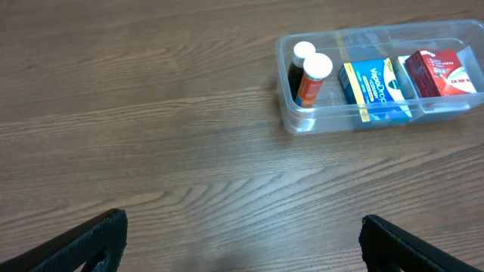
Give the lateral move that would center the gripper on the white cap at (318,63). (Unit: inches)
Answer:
right by 3.6 inches
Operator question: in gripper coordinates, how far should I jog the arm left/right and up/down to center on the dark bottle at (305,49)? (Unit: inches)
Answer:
right by 3.3 inches, then up by 1.3 inches
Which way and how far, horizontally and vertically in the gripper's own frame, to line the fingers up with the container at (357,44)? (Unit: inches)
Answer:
right by 7.1 inches, then up by 1.3 inches
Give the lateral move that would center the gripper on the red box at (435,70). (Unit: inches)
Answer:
right by 11.2 inches
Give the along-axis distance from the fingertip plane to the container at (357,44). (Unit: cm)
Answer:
34.2 centimetres
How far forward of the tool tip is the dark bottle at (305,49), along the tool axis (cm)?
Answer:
28.0 centimetres
